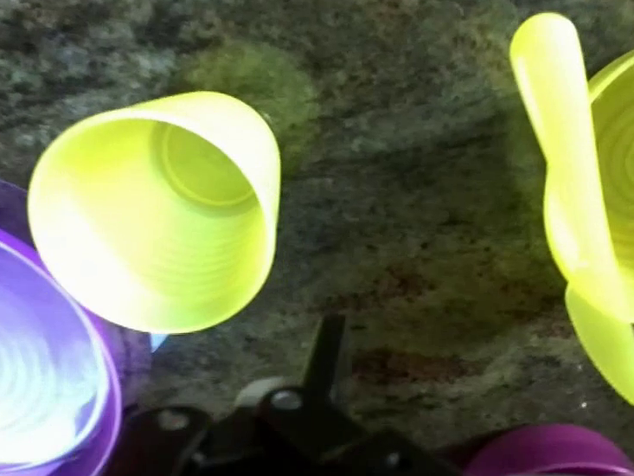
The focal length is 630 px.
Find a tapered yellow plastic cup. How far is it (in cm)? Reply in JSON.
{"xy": [155, 219], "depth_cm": 26.3}
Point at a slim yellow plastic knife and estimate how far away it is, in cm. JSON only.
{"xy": [579, 211], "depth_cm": 23.4}
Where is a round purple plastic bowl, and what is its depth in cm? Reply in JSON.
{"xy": [548, 453], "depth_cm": 31.7}
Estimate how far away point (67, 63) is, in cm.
26.0
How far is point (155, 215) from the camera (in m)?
0.265
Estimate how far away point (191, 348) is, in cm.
32.4
